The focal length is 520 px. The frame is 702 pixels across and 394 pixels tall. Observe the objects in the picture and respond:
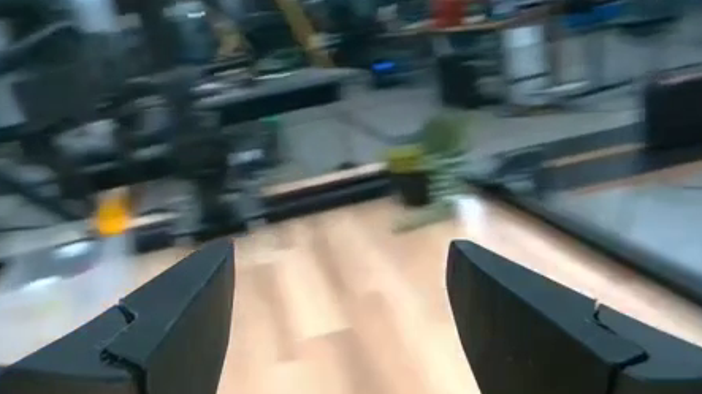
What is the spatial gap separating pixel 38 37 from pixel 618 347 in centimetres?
36.3

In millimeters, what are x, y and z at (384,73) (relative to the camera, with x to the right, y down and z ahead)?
(317, -1232, 5067)

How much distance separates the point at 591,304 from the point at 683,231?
244.8 cm

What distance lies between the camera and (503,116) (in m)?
4.418

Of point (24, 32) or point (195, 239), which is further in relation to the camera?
point (195, 239)

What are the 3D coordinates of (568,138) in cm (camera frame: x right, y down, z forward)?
(138.7, -38.4, 341.4)

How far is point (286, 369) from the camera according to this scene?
16.64 inches

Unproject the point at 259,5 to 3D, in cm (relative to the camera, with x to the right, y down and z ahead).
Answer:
(-28.9, -59.9, 154.1)

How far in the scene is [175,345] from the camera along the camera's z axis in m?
0.067

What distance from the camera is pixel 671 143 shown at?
300.7 cm

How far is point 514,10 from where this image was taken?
4.547 m

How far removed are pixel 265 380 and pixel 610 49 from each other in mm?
4762

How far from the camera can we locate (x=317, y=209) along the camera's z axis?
759 millimetres

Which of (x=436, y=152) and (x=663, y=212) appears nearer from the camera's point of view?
(x=436, y=152)

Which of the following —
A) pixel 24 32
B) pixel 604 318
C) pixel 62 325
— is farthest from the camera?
pixel 62 325

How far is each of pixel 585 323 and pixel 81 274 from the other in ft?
2.255

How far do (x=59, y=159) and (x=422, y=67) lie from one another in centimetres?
488.8

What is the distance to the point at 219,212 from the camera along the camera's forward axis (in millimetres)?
720

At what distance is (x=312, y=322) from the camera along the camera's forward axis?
0.486 metres

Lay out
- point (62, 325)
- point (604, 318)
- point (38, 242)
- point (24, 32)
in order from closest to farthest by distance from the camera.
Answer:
point (604, 318) → point (24, 32) → point (62, 325) → point (38, 242)

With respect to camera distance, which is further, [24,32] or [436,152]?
[436,152]

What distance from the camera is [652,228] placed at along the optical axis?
2226 mm

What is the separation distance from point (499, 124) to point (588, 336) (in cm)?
434.9
